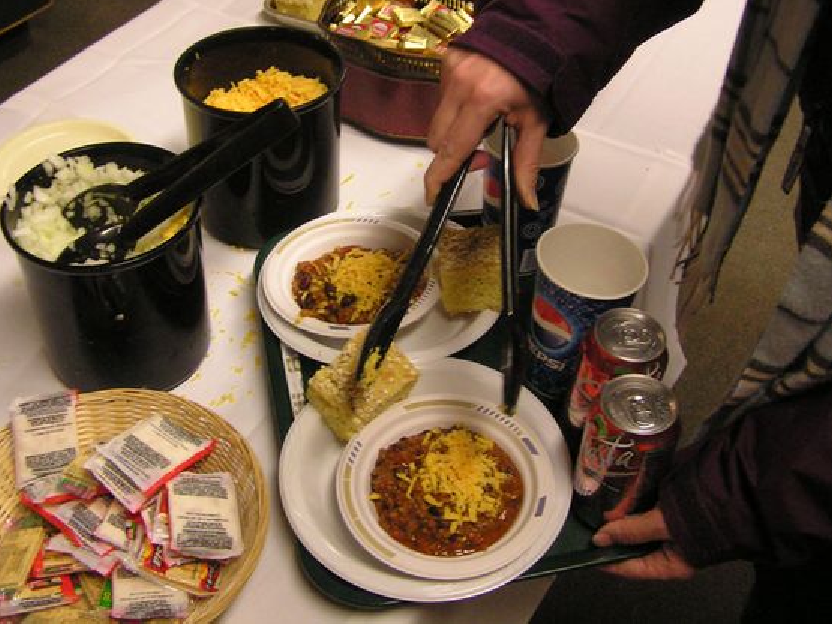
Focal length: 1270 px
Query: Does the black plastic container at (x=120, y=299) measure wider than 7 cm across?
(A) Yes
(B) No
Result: A
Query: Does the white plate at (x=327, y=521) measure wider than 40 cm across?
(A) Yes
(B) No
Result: B
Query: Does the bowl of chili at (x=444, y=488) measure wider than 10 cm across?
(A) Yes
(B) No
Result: A
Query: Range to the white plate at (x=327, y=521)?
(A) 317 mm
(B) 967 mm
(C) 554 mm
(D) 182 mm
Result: B
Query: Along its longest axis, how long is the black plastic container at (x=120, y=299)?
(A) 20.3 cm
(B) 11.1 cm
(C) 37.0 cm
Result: A
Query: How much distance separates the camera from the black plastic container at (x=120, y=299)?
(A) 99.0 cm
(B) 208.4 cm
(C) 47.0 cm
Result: A
